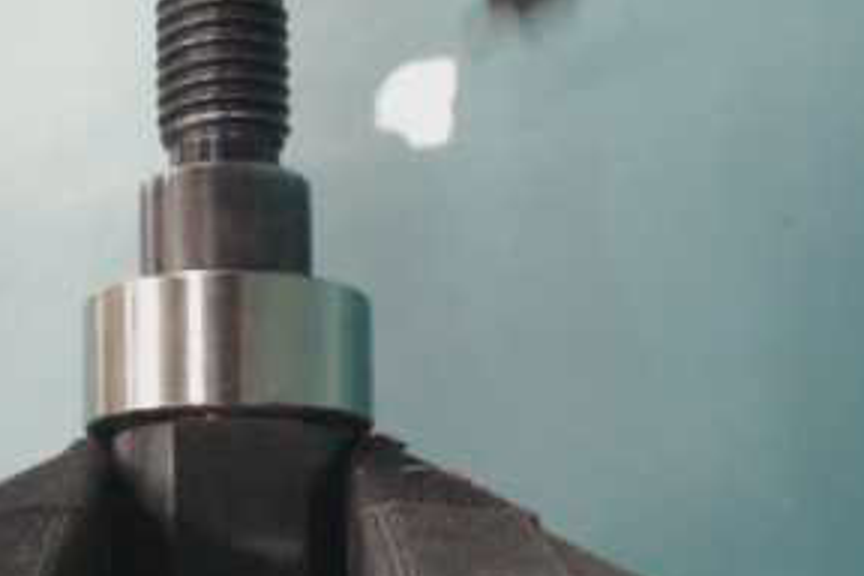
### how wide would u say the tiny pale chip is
0.4 in

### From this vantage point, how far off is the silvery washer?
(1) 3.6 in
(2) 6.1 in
(2)

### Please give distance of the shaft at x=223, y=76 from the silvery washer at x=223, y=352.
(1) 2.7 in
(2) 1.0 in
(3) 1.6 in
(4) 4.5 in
(2)

